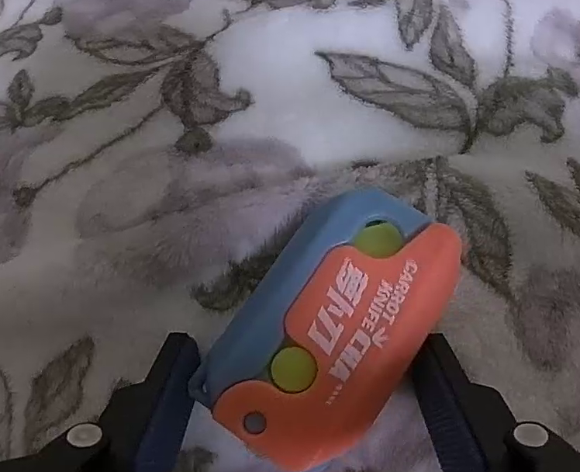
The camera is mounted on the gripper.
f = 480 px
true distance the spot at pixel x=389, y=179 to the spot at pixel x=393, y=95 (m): 0.034
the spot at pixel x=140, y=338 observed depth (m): 0.124
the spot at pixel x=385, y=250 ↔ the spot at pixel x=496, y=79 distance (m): 0.088
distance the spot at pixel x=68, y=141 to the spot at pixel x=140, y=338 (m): 0.074
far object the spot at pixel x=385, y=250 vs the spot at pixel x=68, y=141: spot at pixel x=68, y=141
